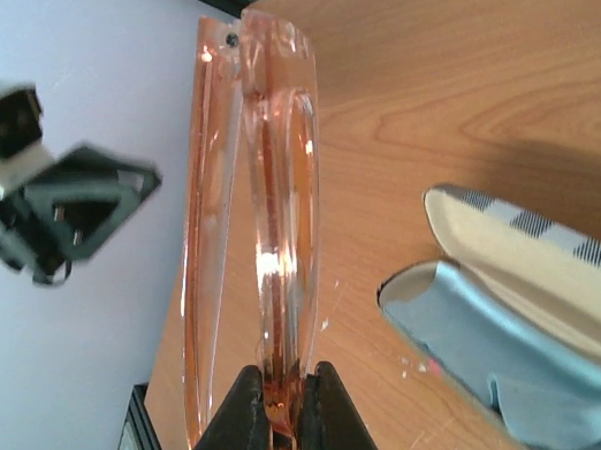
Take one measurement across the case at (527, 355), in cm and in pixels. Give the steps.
Actual size: about 9.2 cm
Edge pixels: (495, 422), (585, 236)
Size in the image = sqrt((585 - 495)^2 + (422 - 236)^2) = 207 px
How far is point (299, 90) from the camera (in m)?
0.089
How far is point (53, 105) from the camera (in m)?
0.700
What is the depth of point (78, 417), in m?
0.818
